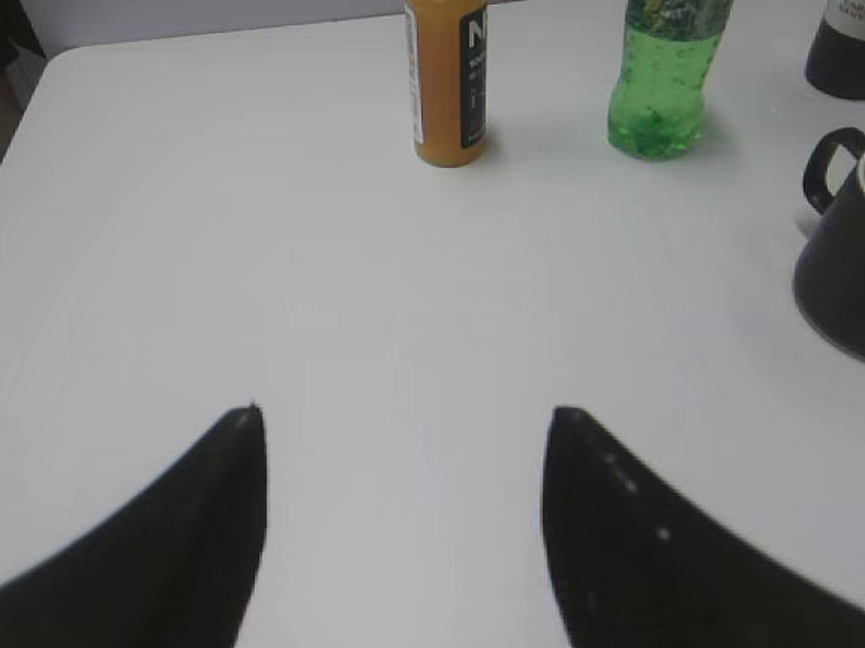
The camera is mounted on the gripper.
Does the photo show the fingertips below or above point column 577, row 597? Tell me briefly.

In the photo, the fingertips are above point column 577, row 597.

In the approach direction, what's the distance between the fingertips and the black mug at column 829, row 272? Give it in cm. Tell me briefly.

Around 22.9 centimetres to go.

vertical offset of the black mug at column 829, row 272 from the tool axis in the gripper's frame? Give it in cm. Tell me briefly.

Go 5.3 centimetres down.

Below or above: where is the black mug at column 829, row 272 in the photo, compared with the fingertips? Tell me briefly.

In the photo, the black mug at column 829, row 272 is above the fingertips.

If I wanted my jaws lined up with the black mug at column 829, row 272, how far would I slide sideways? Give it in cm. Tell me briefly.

I'd say 20.5 centimetres right.

